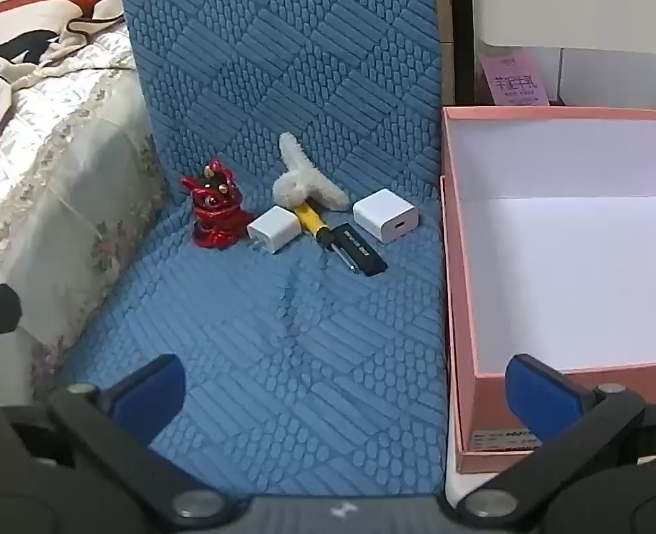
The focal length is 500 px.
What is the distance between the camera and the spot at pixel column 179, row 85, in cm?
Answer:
50.8 cm
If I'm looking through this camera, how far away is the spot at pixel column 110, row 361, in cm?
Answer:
41.8 cm
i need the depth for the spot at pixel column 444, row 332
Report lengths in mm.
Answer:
409 mm
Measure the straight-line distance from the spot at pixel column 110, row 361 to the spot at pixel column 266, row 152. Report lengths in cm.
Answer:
27.5 cm
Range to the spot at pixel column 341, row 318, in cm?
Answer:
43.9 cm
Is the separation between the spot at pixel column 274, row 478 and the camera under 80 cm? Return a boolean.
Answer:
true
